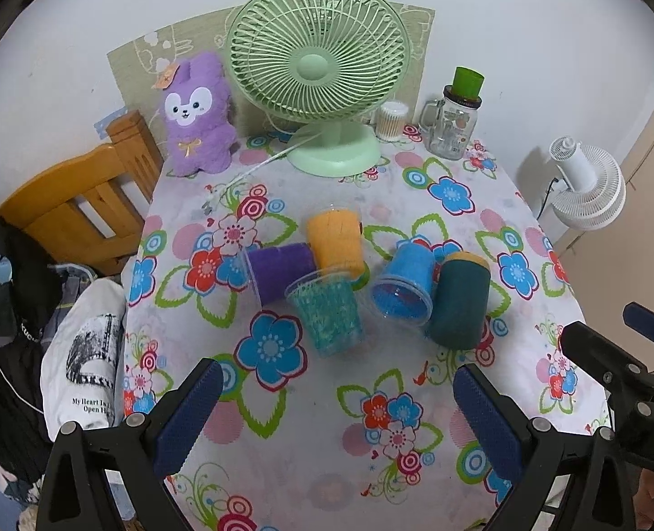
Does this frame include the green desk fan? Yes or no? yes
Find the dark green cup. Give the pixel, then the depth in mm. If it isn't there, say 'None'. x=459, y=302, 281 mm
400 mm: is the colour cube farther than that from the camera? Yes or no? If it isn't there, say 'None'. None
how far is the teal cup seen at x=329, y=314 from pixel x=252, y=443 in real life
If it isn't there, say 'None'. 170 mm
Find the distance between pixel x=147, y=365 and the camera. 291 mm
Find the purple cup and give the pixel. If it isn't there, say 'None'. x=279, y=275
